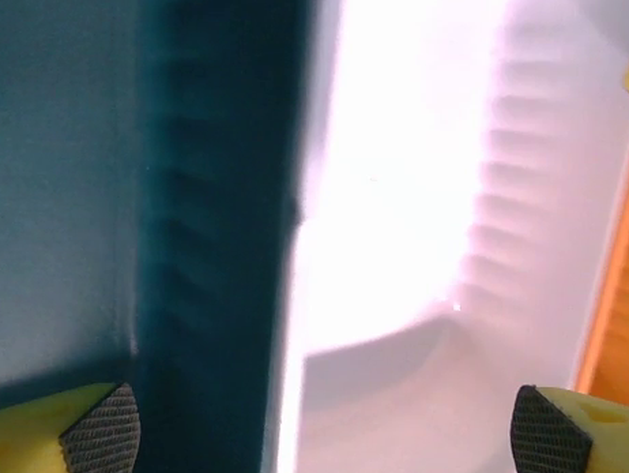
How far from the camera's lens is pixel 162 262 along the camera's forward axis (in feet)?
0.537

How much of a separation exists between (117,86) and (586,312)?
20.7cm

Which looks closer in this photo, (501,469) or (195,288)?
(195,288)

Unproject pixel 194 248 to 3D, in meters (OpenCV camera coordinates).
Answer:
(-0.034, 0.003, 0.151)

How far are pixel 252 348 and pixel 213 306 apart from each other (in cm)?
1.9

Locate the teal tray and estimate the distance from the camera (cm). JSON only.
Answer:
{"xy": [4, 136], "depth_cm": 13.6}

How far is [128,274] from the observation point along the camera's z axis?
169 mm

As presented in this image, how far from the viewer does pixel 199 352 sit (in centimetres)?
15.4

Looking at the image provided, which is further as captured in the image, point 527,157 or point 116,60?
point 527,157

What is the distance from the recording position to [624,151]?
0.212 meters

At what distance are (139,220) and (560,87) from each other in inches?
7.11

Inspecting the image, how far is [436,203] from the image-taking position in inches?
9.57

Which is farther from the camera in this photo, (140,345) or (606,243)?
(606,243)

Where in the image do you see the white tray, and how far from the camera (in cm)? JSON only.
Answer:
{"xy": [426, 164], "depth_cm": 23.2}

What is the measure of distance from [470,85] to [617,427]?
0.188 m

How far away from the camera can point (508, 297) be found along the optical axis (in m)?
0.255

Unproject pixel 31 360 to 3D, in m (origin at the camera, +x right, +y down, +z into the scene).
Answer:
(-0.084, 0.037, 0.159)

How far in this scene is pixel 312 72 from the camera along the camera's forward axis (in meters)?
0.113

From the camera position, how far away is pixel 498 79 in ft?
0.776
